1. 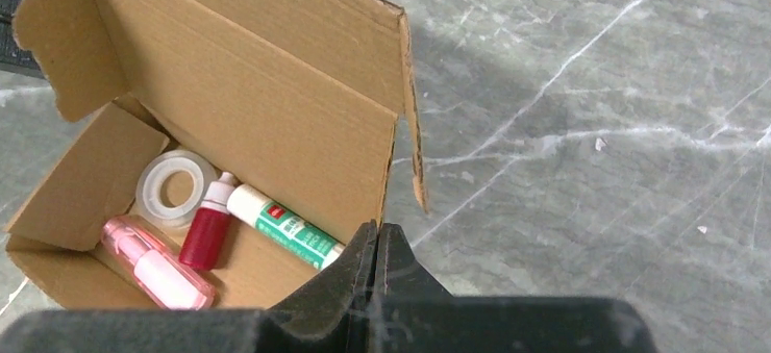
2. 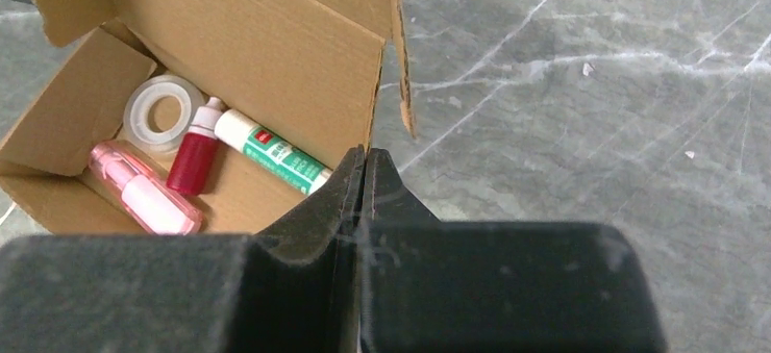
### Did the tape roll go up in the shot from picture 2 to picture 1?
no

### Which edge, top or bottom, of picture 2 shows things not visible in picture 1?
bottom

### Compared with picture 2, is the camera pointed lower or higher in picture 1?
higher

